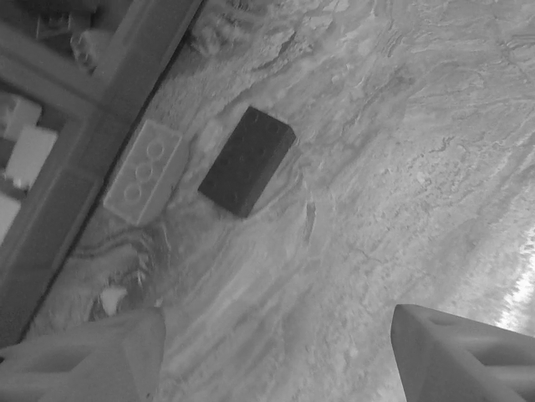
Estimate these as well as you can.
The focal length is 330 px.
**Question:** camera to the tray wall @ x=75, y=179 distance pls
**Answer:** 199 millimetres.

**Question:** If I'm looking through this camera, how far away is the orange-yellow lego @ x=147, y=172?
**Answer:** 216 millimetres.

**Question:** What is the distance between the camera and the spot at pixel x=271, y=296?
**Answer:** 201 millimetres.

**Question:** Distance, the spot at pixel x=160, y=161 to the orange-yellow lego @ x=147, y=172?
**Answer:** 11 millimetres.

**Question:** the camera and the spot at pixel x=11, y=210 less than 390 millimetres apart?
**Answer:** Yep.

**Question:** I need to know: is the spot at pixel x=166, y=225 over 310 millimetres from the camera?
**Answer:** Nope.

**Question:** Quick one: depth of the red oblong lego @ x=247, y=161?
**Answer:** 199 millimetres.

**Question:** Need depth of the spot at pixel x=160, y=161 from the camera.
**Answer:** 214 millimetres.

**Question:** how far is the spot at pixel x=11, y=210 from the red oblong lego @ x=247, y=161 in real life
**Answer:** 164 millimetres.

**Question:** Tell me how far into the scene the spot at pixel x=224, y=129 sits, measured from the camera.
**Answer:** 228 millimetres.

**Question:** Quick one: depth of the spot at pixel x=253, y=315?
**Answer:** 202 millimetres.

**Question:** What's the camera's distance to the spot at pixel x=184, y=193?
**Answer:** 228 millimetres.

